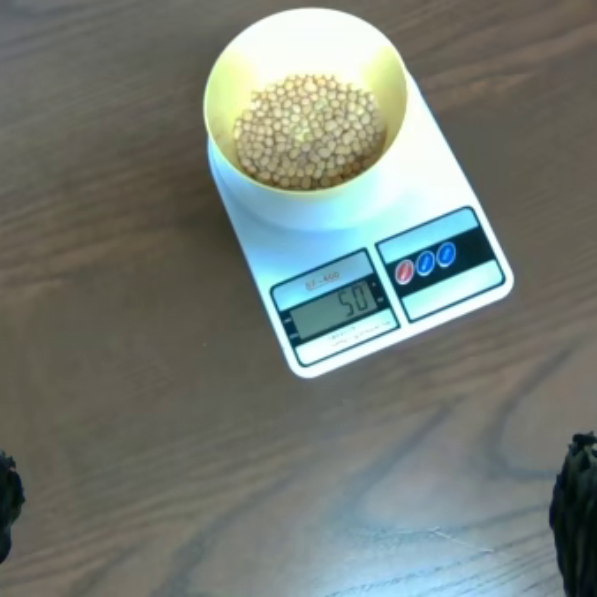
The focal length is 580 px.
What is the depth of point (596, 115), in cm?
39.8
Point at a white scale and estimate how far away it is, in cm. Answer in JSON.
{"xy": [362, 285], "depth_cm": 36.3}
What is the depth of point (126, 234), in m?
0.406
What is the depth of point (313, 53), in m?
0.362
